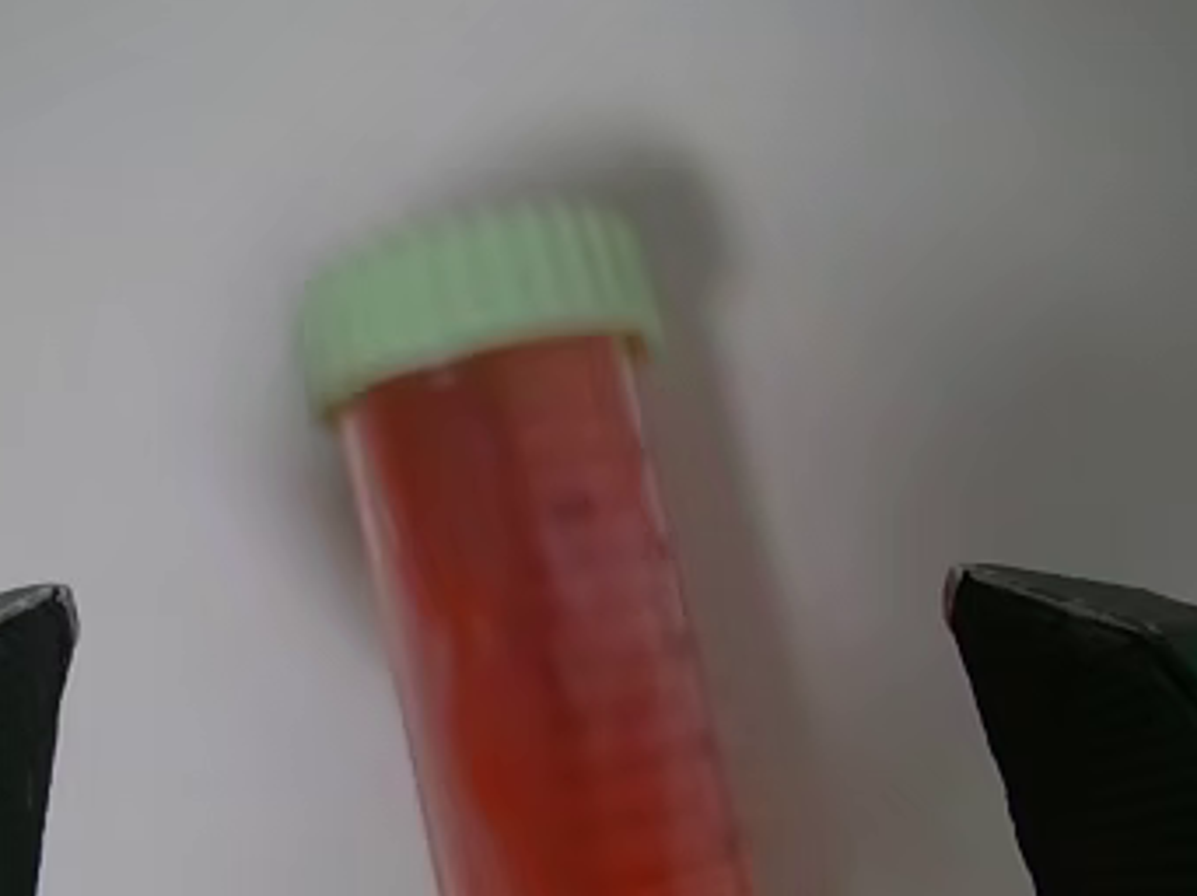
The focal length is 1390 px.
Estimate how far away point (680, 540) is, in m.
0.135
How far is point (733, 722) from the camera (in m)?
0.132
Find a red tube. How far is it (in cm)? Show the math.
Position in the image: (572, 740)
Endpoints: (408, 739), (703, 681)
Span in pixels = sqrt((703 - 408)**2 + (739 - 681)**2) = 301 px
True span ~ 2.6 cm
Depth = focal length * true span / span in pixels = 1390 * 2.6 / 301 = 12.0 cm
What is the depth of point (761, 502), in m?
0.134
